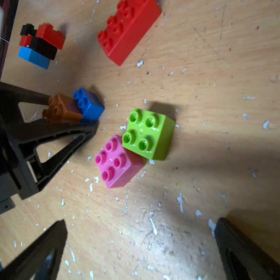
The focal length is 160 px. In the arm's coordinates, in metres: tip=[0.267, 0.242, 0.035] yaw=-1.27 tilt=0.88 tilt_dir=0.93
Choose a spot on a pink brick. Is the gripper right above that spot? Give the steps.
Pink brick: pixel (116, 162)
Going straight down, the gripper lands at: (160, 217)
Offset right in the picture ≈ -0.027 m
Offset up in the picture ≈ 0.039 m
Picture right, in the arm's axes = (cos(yaw), sin(yaw)) = (cos(-1.27), sin(-1.27)) = (0.296, -0.955)
Picture up, in the arm's axes = (-sin(yaw), cos(yaw)) = (0.955, 0.296)
Move = offset right × picture right + offset up × picture up = -0.027 × (0.296, -0.955) + 0.039 × (0.955, 0.296) = (0.029, 0.037) m
Target = tip + move = (0.267, 0.242) + (0.029, 0.037) = (0.296, 0.279) m
Distance to move = √(0.029² + 0.037²) = 0.047 m
Lined up (within 0.02 m)? 0.047 ≥ 0.02, so no
